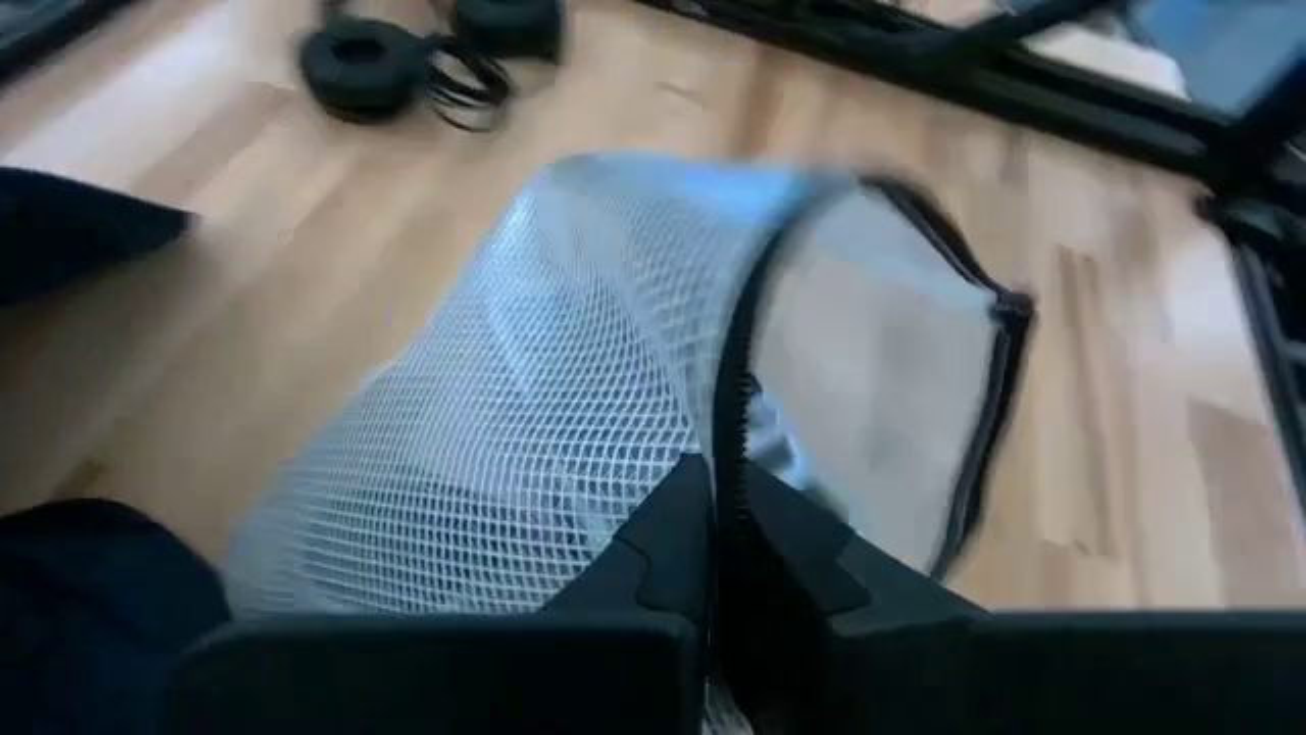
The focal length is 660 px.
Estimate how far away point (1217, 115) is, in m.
0.477
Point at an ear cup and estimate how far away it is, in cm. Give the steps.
Pixel: (360, 58)
Edges: (300, 69), (423, 69)
Apparent size = 423 - 300 = 123 px
True size: about 6.7 cm
Depth = focal length * true size / apparent size = 660 * 6.7 / 123 = 36.0 cm
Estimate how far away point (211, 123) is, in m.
0.371
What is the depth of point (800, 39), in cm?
49.7
